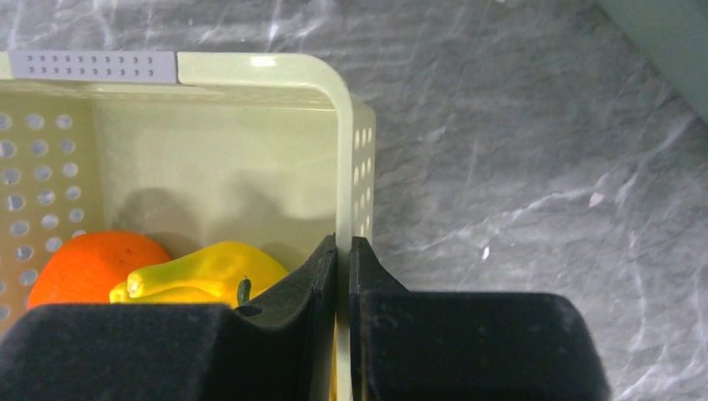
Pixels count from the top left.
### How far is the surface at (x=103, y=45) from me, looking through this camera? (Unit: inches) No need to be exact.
It's 9 inches away.

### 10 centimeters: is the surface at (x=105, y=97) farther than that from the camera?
Yes.

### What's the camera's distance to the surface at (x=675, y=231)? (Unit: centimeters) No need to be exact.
I'd estimate 22 centimeters.

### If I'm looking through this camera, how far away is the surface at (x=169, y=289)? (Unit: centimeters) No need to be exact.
Looks like 16 centimeters.

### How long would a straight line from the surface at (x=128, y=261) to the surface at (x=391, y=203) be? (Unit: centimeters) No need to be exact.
Around 16 centimeters.

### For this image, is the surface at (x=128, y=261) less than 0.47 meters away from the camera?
Yes.

